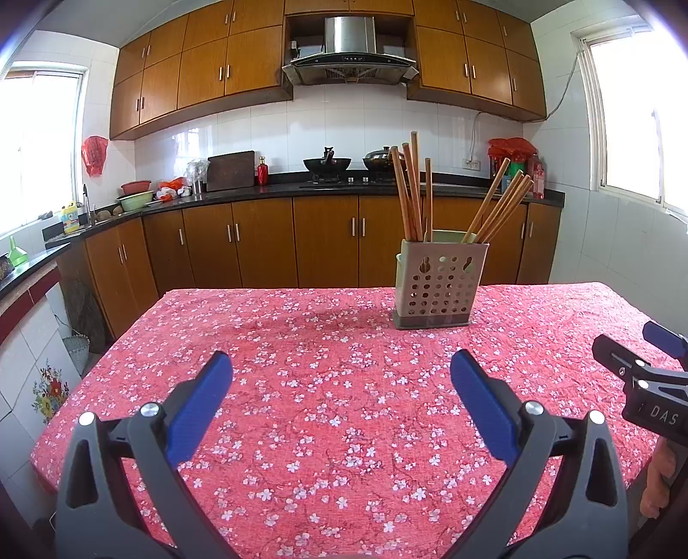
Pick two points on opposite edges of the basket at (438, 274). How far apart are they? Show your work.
True size ≈ 15.5 cm
Edge pixels: (437, 327), (444, 230)
Apparent size = sqrt((444 - 437)^2 + (327 - 230)^2) = 97 px
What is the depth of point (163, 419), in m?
0.062
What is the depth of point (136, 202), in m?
1.654
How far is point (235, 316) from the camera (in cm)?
43.3
